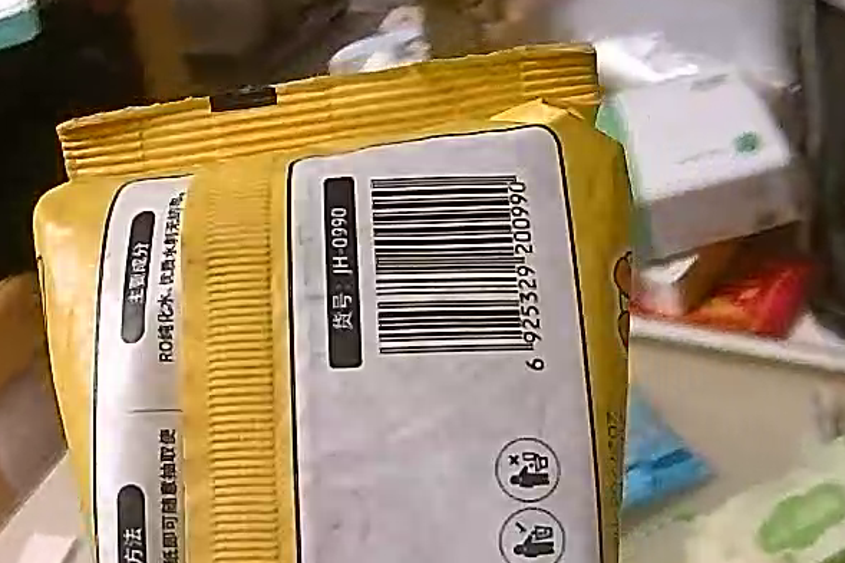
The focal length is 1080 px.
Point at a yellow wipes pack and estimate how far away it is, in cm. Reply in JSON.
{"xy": [345, 500], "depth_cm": 11.4}
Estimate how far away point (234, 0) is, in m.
1.082
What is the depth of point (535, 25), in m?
0.649
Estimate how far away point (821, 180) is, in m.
0.468
